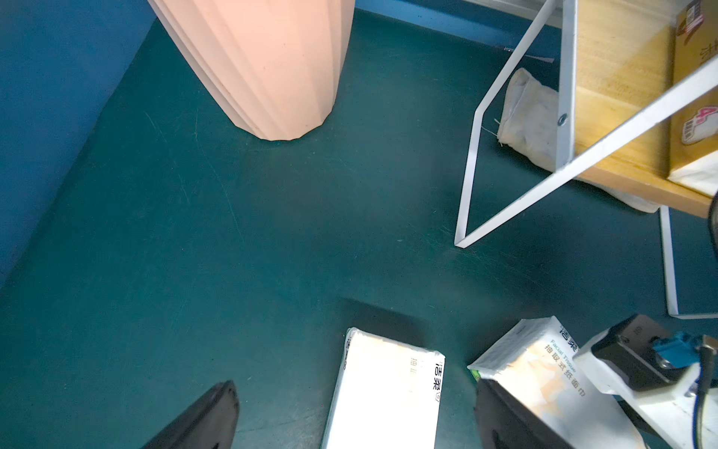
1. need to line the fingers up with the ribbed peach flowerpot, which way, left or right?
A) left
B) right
A
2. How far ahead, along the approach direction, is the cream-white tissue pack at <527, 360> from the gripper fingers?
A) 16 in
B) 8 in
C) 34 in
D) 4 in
D
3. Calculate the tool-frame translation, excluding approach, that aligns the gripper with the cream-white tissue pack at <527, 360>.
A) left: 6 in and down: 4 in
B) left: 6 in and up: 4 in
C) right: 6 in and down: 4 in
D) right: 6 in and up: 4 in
C
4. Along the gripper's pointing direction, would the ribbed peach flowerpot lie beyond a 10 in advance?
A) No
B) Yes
A
